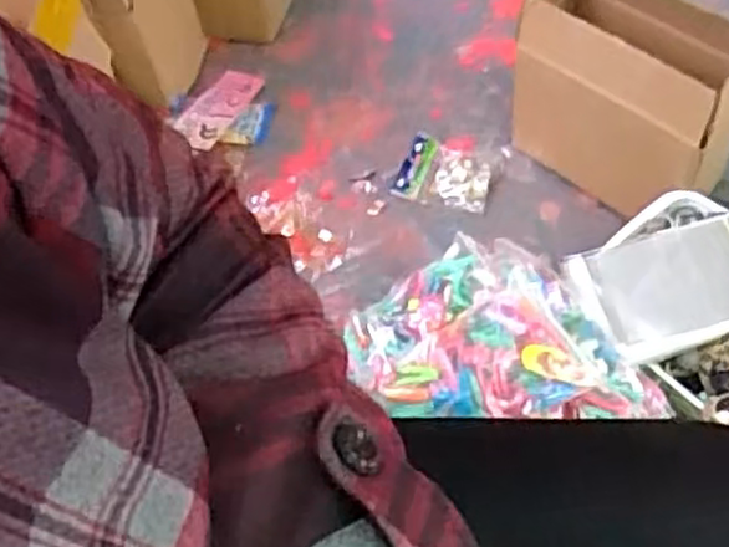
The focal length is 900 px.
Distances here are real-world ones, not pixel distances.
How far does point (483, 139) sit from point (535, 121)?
77 mm

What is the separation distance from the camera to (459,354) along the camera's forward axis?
0.655 m

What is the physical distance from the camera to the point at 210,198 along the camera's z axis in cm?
33.4

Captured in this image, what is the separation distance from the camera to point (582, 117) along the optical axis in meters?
0.948

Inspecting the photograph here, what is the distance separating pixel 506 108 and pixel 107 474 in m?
0.932

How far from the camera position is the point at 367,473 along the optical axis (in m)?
0.286

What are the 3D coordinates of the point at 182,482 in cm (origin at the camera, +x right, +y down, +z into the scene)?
(-4.8, 5.5, 25.4)

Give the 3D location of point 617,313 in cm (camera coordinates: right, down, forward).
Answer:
(22.3, 3.4, 77.4)

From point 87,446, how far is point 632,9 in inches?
33.01

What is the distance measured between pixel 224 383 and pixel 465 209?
0.726 m

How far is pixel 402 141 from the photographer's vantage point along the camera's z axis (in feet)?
3.606

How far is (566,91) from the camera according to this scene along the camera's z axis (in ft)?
3.094

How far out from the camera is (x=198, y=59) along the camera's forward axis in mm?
1167

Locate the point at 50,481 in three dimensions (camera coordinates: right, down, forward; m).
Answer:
(-0.071, 0.047, 0.222)

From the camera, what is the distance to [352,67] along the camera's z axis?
1.202 m

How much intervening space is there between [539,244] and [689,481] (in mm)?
582

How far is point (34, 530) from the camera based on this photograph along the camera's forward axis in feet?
0.714
